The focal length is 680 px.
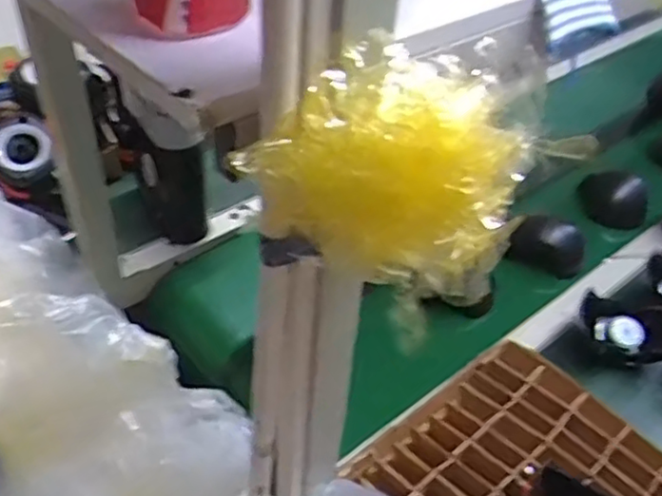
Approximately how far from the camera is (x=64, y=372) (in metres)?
0.708

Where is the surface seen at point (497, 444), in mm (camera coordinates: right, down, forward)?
(182, 214, 744)

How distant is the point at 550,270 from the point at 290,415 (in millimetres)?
573

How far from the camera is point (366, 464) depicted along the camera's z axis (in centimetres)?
71.4

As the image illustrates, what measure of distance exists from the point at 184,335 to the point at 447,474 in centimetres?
46.2

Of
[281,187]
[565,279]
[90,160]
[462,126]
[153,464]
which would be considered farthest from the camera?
[565,279]

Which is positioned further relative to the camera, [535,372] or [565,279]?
[565,279]

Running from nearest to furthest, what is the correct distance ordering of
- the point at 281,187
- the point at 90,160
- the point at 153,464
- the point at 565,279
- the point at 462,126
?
1. the point at 462,126
2. the point at 281,187
3. the point at 153,464
4. the point at 90,160
5. the point at 565,279

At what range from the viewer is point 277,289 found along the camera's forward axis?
1.511 feet

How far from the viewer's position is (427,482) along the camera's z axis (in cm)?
70.9

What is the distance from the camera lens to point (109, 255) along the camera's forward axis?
2.967ft

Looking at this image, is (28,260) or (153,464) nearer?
(153,464)

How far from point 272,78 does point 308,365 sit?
0.808ft

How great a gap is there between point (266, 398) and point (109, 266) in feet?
1.499

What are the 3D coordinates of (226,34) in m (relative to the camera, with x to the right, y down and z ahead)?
(-0.061, -0.126, 0.401)

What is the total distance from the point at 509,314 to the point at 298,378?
2.085 ft

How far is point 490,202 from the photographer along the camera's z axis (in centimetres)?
35.1

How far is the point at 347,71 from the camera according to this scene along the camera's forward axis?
1.141 ft

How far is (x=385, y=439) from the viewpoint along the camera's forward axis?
0.744 m

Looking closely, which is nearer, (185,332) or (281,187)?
(281,187)

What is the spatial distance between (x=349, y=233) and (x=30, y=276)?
1.869ft

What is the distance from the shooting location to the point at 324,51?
34.5 cm

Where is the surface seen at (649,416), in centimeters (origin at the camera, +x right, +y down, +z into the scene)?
(42.3, 22.4, 90.6)
